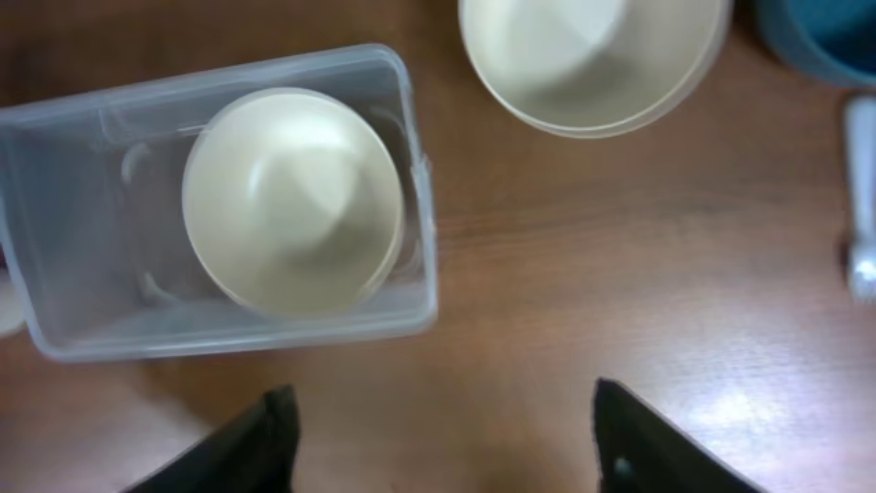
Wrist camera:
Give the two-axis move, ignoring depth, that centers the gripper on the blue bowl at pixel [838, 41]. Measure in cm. right: 30.5 and up: 7.3
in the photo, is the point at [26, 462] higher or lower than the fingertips lower
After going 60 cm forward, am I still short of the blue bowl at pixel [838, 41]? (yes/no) no
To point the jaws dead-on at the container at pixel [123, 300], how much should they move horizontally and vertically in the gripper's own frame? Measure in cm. left: 29.0 and down: 14.5
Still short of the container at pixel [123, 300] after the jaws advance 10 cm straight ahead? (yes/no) yes
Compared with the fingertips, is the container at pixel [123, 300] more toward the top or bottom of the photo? top
